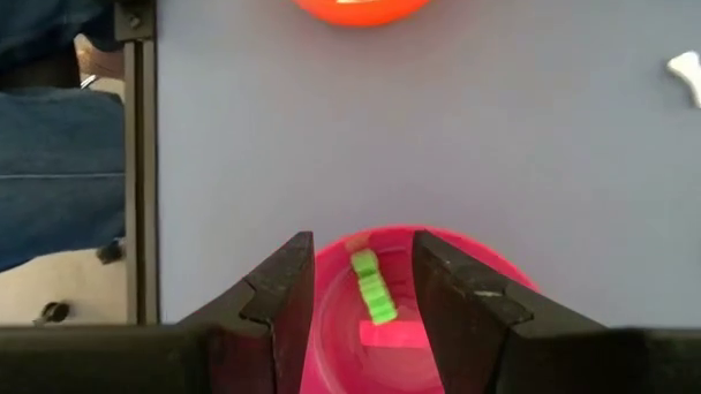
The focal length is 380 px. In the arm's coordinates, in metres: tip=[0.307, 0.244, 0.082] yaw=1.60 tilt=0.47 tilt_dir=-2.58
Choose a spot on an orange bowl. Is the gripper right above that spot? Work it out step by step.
Orange bowl: at (359, 2)
Where the gripper would land: (388, 231)
Error right in the picture ≈ -0.008 m
Error up in the picture ≈ 0.093 m
Picture right, in the arm's axes = (cos(yaw), sin(yaw)) = (cos(1.60), sin(1.60)) = (-0.029, 1.000)
Picture up, in the arm's axes = (-sin(yaw), cos(yaw)) = (-1.000, -0.029)
Move = error right × picture right + error up × picture up = -0.008 × (-0.029, 1.000) + 0.093 × (-1.000, -0.029) = (-0.093, -0.011) m
Target = tip + move = (0.307, 0.244) + (-0.093, -0.011) = (0.214, 0.233) m
Length of the move = √((-0.093)² + (-0.011)²) = 0.094 m
Lined up (within 0.02 m)? 0.094 ≥ 0.02, so no
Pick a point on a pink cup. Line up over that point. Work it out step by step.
Pink cup: at (351, 366)
Where the gripper would land: (388, 231)
Error right in the picture ≈ -0.021 m
Error up in the picture ≈ -0.070 m
Picture right, in the arm's axes = (cos(yaw), sin(yaw)) = (cos(1.60), sin(1.60)) = (-0.029, 1.000)
Picture up, in the arm's axes = (-sin(yaw), cos(yaw)) = (-1.000, -0.029)
Move = error right × picture right + error up × picture up = -0.021 × (-0.029, 1.000) + (-0.070) × (-1.000, -0.029) = (0.071, -0.019) m
Target = tip + move = (0.307, 0.244) + (0.071, -0.019) = (0.378, 0.225) m
Length of the move = √(0.071² + (-0.019)²) = 0.073 m
Already lined up (within 0.02 m)? 0.073 ≥ 0.02, so no
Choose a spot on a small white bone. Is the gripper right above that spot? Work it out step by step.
Small white bone: at (684, 66)
Where the gripper would land: (388, 231)
Error right in the picture ≈ 0.125 m
Error up in the picture ≈ 0.071 m
Picture right, in the arm's axes = (cos(yaw), sin(yaw)) = (cos(1.60), sin(1.60)) = (-0.029, 1.000)
Picture up, in the arm's axes = (-sin(yaw), cos(yaw)) = (-1.000, -0.029)
Move = error right × picture right + error up × picture up = 0.125 × (-0.029, 1.000) + 0.071 × (-1.000, -0.029) = (-0.075, 0.123) m
Target = tip + move = (0.307, 0.244) + (-0.075, 0.123) = (0.232, 0.367) m
Length of the move = √((-0.075)² + 0.123²) = 0.144 m
Lined up (within 0.02 m)? 0.144 ≥ 0.02, so no
